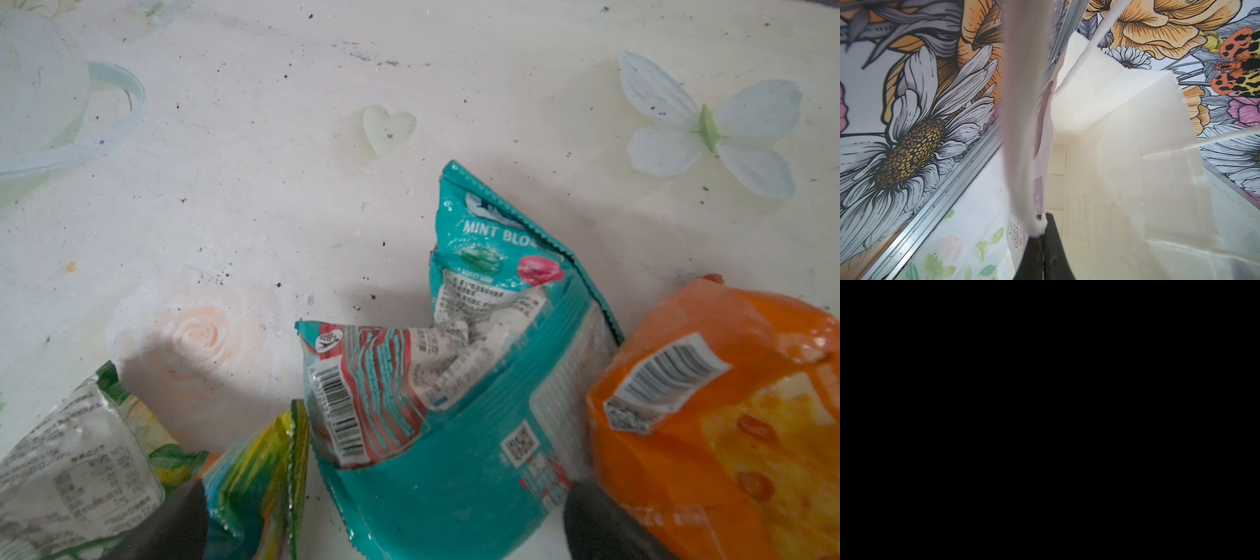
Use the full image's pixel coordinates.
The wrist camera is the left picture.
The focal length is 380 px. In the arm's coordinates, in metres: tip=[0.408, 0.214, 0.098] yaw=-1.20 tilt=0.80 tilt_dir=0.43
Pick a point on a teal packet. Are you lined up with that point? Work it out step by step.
Teal packet: pixel (446, 456)
Going straight down, the gripper lands at: (389, 484)
Offset right in the image ≈ 0.019 m
Offset up in the image ≈ 0.008 m
Image right, in the arm's axes = (cos(yaw), sin(yaw)) = (cos(-1.20), sin(-1.20)) = (0.362, -0.932)
Image up, in the arm's axes = (-sin(yaw), cos(yaw)) = (0.932, 0.362)
Move = offset right × image right + offset up × image up = 0.019 × (0.362, -0.932) + 0.008 × (0.932, 0.362) = (0.014, -0.015) m
New position = tip + move = (0.408, 0.214) + (0.014, -0.015) = (0.422, 0.199) m
Length of the move = √(0.014² + (-0.015)²) = 0.021 m
Lined up (within 0.02 m)? 0.021 ≥ 0.02, so no
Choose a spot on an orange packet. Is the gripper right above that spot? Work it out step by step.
Orange packet: pixel (749, 442)
Going straight down, the gripper lands at: (389, 484)
Offset right in the image ≈ 0.116 m
Offset up in the image ≈ 0.011 m
Image right, in the arm's axes = (cos(yaw), sin(yaw)) = (cos(-1.20), sin(-1.20)) = (0.362, -0.932)
Image up, in the arm's axes = (-sin(yaw), cos(yaw)) = (0.932, 0.362)
Move = offset right × image right + offset up × image up = 0.116 × (0.362, -0.932) + 0.011 × (0.932, 0.362) = (0.052, -0.104) m
New position = tip + move = (0.408, 0.214) + (0.052, -0.104) = (0.460, 0.110) m
Length of the move = √(0.052² + (-0.104)²) = 0.116 m
Lined up (within 0.02 m)? 0.116 ≥ 0.02, so no
